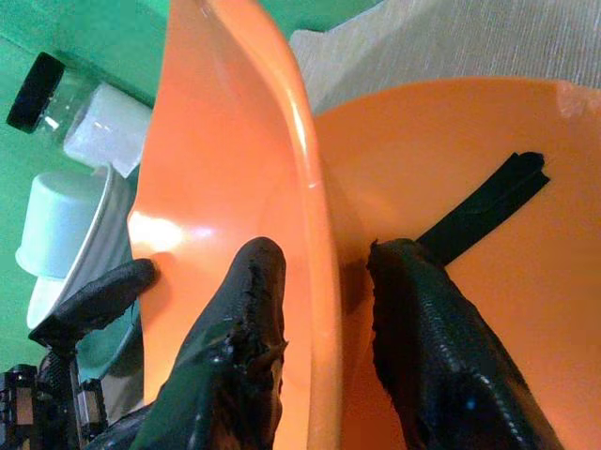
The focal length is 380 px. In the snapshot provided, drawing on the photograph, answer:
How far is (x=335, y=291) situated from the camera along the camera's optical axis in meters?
0.066

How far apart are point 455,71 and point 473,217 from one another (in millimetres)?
95

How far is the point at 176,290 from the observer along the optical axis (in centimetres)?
22.7

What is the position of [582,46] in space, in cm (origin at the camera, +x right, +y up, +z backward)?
(10.5, 6.5, -14.0)

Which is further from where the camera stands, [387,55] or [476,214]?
[387,55]

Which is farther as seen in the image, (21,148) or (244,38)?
(21,148)

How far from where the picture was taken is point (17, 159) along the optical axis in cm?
50.0

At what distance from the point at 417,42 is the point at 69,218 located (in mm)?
307

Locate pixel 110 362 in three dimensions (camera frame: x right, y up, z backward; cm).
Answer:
(-15.3, -11.3, -30.6)

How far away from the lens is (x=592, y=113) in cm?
11.2

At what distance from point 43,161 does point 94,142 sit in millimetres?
111

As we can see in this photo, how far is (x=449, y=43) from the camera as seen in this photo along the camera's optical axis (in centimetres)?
19.2

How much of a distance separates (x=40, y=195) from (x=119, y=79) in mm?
199

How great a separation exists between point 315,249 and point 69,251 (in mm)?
341

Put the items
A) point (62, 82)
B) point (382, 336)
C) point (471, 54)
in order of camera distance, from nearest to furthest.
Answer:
point (382, 336) → point (471, 54) → point (62, 82)

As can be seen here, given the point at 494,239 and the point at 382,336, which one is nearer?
the point at 382,336

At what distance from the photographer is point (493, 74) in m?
0.165

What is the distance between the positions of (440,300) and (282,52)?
58 millimetres

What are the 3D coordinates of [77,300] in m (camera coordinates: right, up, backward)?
(-0.118, -0.042, -0.202)

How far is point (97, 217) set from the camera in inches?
11.63

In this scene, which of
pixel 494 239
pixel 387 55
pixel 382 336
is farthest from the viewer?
pixel 387 55

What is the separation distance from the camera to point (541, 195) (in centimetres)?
11.2

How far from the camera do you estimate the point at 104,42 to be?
39.3 cm
